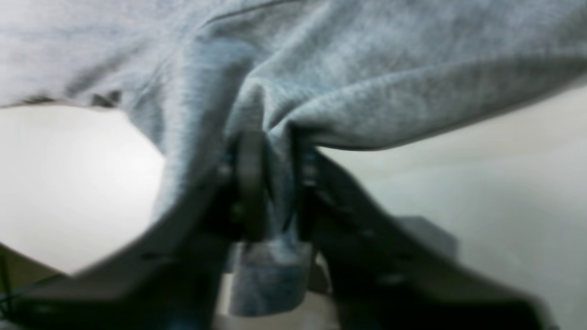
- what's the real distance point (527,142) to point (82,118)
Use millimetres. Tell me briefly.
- The real-world distance between point (527,142) and point (82,118) is approximately 237mm.
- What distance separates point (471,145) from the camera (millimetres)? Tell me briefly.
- Point (471,145) appears at a camera distance of 96mm.
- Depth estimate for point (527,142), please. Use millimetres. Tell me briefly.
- Point (527,142) appears at a camera distance of 92mm.
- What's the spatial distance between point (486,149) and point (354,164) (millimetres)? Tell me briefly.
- The distance separating point (486,149) and point (354,164) is roughly 48mm.
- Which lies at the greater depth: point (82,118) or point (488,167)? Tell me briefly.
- Of the pair point (82,118) and point (488,167), the one farther out is point (82,118).
